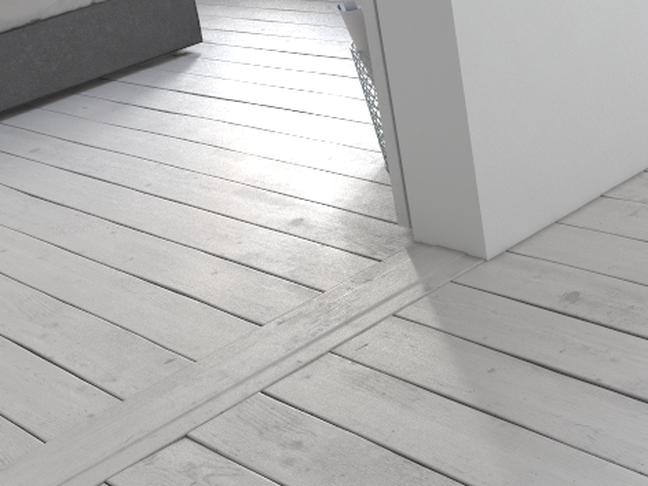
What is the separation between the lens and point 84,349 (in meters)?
2.61

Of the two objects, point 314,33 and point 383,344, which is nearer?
point 383,344

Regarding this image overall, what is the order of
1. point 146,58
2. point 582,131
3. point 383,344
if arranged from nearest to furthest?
1. point 383,344
2. point 582,131
3. point 146,58

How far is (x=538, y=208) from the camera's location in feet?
9.05

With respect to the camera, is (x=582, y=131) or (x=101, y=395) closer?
(x=101, y=395)

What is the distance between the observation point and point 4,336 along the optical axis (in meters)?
2.74

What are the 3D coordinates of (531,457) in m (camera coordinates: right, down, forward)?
(0.33, 0.34, 1.97)

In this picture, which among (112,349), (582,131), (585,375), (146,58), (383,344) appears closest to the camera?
(585,375)

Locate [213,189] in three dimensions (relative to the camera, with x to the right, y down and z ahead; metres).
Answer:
(-0.31, -0.15, 3.41)

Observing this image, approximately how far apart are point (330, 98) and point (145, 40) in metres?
1.14

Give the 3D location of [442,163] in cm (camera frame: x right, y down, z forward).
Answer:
(26, -17, 266)

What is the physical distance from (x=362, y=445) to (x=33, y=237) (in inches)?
60.4

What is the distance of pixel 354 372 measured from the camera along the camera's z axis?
2319 mm

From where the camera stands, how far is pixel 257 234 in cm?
304

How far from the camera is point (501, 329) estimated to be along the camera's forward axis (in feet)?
7.78

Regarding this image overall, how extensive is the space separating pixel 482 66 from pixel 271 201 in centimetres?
87

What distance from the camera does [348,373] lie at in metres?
2.32

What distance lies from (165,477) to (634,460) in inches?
30.3

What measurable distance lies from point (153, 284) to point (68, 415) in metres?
0.57

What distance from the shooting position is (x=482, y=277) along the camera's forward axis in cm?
260

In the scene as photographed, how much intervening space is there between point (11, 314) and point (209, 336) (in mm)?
561

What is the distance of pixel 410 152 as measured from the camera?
273 centimetres
